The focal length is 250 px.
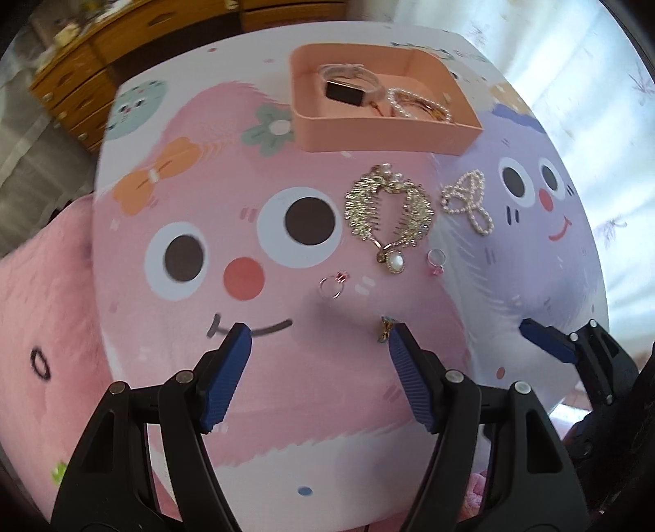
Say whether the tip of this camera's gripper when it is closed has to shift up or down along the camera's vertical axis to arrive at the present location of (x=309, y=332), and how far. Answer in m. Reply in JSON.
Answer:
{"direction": "down", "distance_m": 0.022}

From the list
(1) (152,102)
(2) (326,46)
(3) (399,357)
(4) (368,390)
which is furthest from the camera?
(1) (152,102)

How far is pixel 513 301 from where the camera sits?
19.6cm

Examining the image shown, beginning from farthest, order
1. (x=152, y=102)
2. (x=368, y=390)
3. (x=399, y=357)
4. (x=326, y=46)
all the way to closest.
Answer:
(x=152, y=102) → (x=326, y=46) → (x=368, y=390) → (x=399, y=357)

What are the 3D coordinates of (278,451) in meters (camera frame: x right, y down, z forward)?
(-0.035, 0.163, 0.162)

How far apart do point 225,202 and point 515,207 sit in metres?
0.303

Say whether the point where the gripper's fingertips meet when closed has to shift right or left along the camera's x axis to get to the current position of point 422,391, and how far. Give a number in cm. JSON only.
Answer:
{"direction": "right", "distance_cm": 3.5}

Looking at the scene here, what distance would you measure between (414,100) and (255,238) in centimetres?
23.2

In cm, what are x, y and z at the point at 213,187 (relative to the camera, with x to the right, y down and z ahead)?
(-9.7, -6.3, 20.7)

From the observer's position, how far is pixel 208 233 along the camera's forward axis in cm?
19.8

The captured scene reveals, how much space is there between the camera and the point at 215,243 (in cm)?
19.6

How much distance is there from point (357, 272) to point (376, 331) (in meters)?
0.049

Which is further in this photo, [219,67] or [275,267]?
[219,67]

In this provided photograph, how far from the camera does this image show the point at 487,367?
0.182 metres

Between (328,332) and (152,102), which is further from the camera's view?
(152,102)

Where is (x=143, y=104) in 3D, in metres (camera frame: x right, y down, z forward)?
(-0.242, -0.209, 0.231)

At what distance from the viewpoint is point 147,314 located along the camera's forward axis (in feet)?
0.592

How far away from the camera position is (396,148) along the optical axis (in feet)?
0.720

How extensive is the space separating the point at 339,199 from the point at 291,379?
6.00 inches

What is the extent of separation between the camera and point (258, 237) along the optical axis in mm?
199

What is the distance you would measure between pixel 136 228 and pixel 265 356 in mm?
173

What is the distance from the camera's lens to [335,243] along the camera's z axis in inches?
7.88

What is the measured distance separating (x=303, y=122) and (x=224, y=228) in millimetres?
108

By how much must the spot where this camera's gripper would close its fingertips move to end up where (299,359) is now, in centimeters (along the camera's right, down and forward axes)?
(-1.6, 4.3, 5.0)

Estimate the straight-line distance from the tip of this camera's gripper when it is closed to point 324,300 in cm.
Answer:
6.0

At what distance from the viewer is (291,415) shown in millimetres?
170
